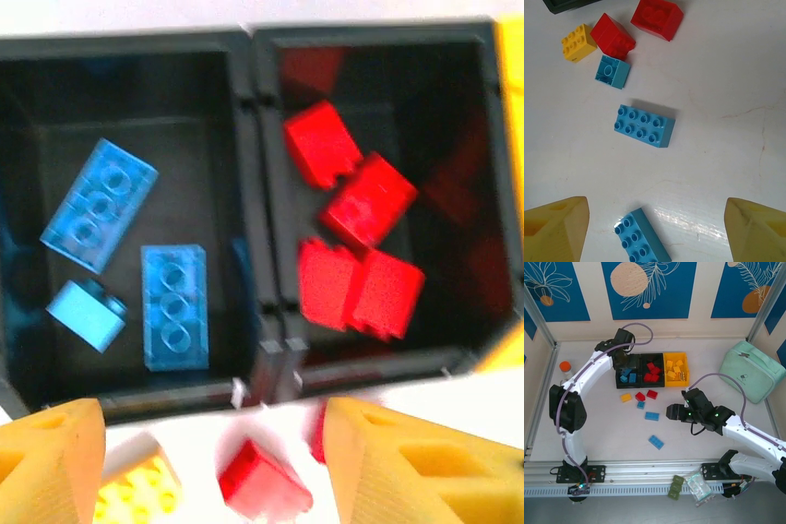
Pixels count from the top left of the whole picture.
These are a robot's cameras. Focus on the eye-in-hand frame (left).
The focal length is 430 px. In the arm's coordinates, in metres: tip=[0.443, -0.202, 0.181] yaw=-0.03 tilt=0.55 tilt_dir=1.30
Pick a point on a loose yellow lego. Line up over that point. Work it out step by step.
Loose yellow lego: at (135, 494)
Going straight down, the gripper lands at: (176, 349)
Offset right in the picture ≈ -0.022 m
Offset up in the picture ≈ -0.078 m
Picture right, in the arm's axes = (cos(yaw), sin(yaw)) = (cos(-0.03), sin(-0.03)) = (1.000, -0.030)
Picture up, in the arm's axes = (-sin(yaw), cos(yaw)) = (0.030, 1.000)
Move = offset right · picture right + offset up · picture up = -0.022 · (1.000, -0.030) + (-0.078) · (0.030, 1.000) = (-0.024, -0.077) m
Target = tip + move = (0.443, -0.202) + (-0.024, -0.077) = (0.419, -0.279) m
Distance to move = √((-0.024)² + (-0.077)²) = 0.081 m
Already lined up (within 0.02 m)? 0.081 ≥ 0.02, so no
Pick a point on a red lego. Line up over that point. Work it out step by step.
Red lego: at (263, 480)
Going straight down, the gripper lands at: (176, 349)
Offset right in the picture ≈ 0.045 m
Offset up in the picture ≈ -0.070 m
Picture right, in the arm's axes = (cos(yaw), sin(yaw)) = (cos(-0.03), sin(-0.03)) = (1.000, -0.030)
Picture up, in the arm's axes = (-sin(yaw), cos(yaw)) = (0.030, 1.000)
Move = offset right · picture right + offset up · picture up = 0.045 · (1.000, -0.030) + (-0.070) · (0.030, 1.000) = (0.043, -0.071) m
Target = tip + move = (0.443, -0.202) + (0.043, -0.071) = (0.486, -0.273) m
Distance to move = √(0.043² + (-0.071)²) = 0.083 m
Already lined up (within 0.02 m)? 0.083 ≥ 0.02, so no
